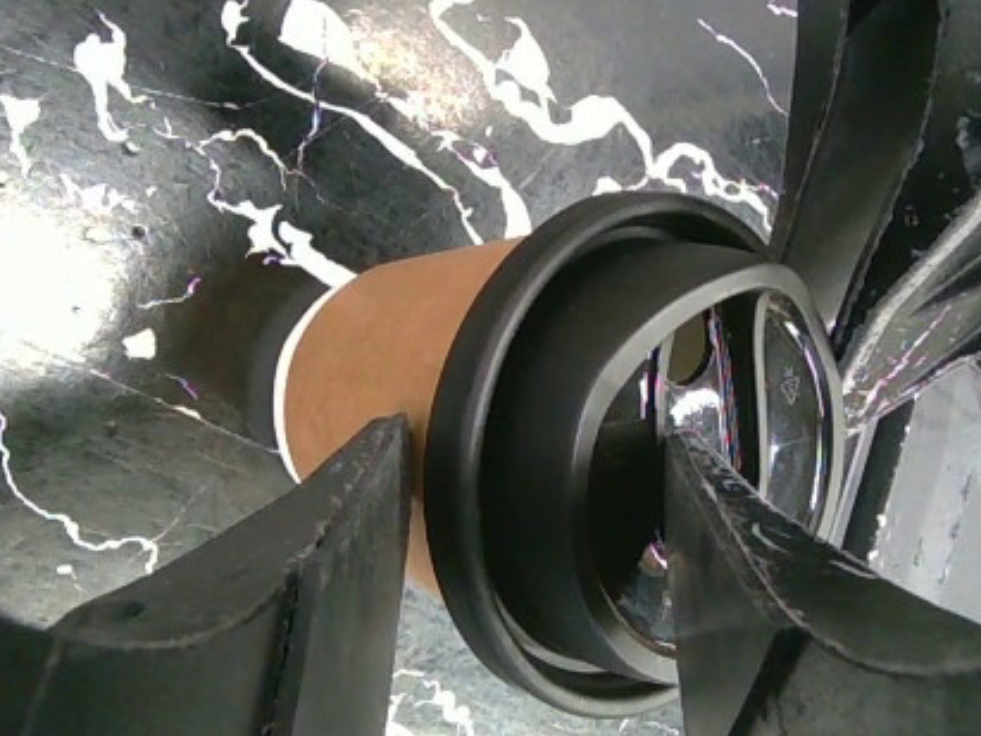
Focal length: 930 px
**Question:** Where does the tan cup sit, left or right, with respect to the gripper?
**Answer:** left

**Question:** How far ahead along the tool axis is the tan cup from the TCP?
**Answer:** around 0.9 in

